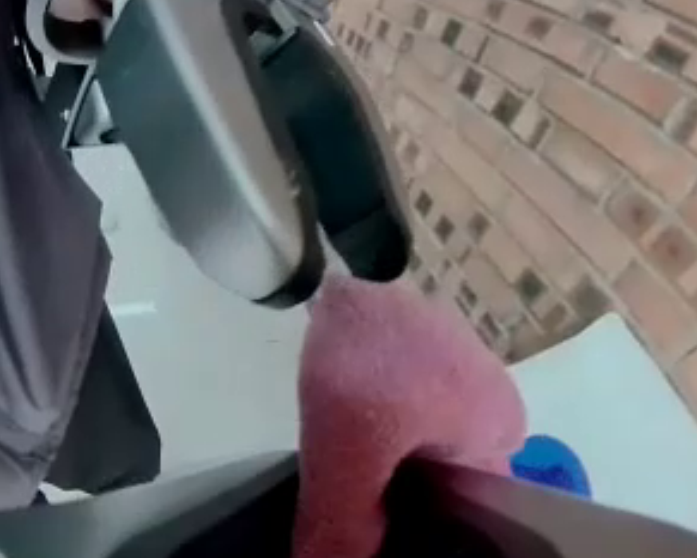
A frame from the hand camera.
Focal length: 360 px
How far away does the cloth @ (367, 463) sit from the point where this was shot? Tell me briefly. Somewhere near 7.9 centimeters.
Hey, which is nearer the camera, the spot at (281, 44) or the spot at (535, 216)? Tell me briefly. Looks like the spot at (281, 44).
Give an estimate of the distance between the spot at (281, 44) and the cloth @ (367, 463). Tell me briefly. Approximately 13.5 centimeters.
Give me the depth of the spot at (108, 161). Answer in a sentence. Its depth is about 171.6 centimeters.
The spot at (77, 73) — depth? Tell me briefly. About 10.7 centimeters from the camera.
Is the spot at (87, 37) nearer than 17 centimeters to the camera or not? Yes.
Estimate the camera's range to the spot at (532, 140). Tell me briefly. Approximately 48.2 centimeters.
